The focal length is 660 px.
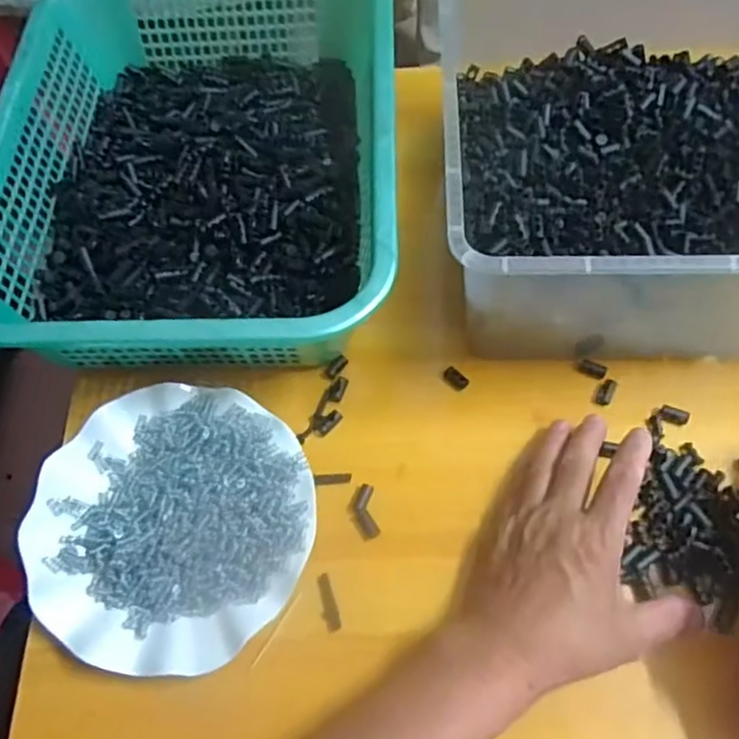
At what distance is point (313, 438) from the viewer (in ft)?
1.529

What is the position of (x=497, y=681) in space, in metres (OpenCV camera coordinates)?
(0.067, 0.164, 0.347)

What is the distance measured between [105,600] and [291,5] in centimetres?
52.5

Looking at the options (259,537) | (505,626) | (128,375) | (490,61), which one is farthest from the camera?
(490,61)

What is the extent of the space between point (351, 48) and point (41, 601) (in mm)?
525

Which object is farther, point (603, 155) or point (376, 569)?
point (603, 155)

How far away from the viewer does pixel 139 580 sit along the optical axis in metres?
0.403

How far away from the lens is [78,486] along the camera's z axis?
435 mm

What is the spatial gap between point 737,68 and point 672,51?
0.053 m

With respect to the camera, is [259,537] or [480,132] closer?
[259,537]

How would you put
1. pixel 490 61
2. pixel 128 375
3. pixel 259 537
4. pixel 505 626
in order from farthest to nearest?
pixel 490 61 > pixel 128 375 > pixel 259 537 > pixel 505 626

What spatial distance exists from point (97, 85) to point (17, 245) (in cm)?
21.4

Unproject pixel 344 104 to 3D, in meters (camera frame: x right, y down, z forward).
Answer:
(-0.023, -0.239, 0.599)

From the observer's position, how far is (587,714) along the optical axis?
1.296 feet

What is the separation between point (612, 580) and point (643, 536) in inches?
2.79

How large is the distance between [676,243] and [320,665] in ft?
1.291

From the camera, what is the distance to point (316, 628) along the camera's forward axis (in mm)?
409

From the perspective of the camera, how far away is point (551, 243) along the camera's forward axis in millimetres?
474

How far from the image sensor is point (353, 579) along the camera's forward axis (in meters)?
0.422

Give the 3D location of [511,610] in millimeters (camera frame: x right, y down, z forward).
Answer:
(78, 133, 366)

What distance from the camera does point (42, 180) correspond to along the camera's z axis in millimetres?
520

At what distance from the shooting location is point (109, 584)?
40.4cm

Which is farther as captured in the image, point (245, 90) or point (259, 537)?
point (245, 90)
